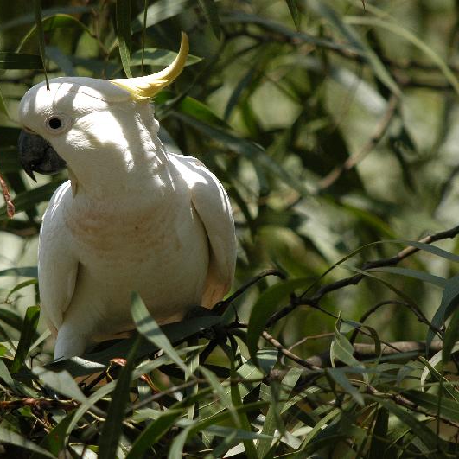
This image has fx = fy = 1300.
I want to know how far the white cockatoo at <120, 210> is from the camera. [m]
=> 1.32
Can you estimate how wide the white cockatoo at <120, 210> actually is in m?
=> 0.19
